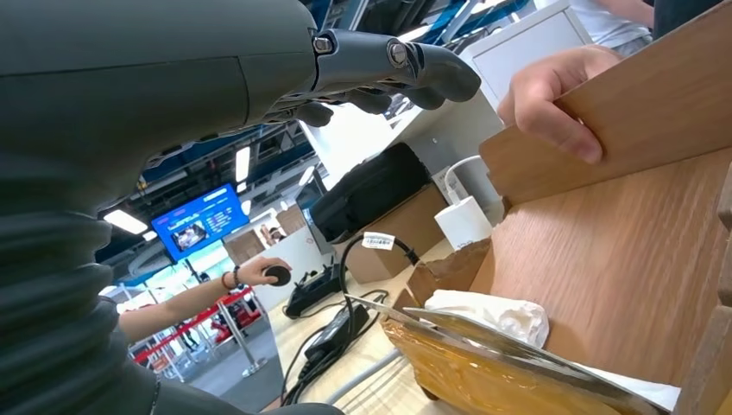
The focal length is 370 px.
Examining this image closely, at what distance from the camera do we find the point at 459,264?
0.306 m

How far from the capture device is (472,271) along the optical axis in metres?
0.305

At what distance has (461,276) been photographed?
0.997 feet
